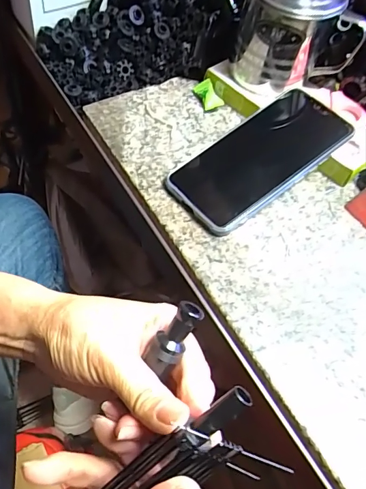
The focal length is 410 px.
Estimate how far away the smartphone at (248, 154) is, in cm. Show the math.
Edges: (190, 210), (332, 110)
Physical span across the line of sight ~ 15.1 cm
Apparent span = sqrt((332 - 190)**2 + (210 - 110)**2) = 174 px
Distance = focal length * physical span / apparent span = 410 * 15.1 / 174 = 35.6 cm
